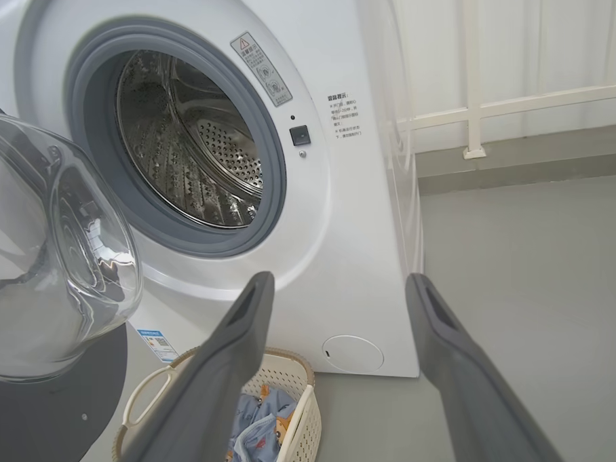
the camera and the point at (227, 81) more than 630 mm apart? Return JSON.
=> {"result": false}
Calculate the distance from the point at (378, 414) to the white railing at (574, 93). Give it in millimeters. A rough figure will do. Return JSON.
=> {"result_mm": 1055}
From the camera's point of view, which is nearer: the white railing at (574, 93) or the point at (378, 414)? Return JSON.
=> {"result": "point at (378, 414)"}
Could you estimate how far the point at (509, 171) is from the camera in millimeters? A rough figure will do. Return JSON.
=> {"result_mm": 1002}
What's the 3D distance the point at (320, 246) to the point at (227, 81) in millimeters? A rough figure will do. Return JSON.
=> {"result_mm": 229}
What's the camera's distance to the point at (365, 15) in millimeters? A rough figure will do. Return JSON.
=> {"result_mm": 301}
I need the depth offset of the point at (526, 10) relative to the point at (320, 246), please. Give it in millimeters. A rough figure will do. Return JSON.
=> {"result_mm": 412}
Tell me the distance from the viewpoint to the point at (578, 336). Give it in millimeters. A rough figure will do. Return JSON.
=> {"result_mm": 543}
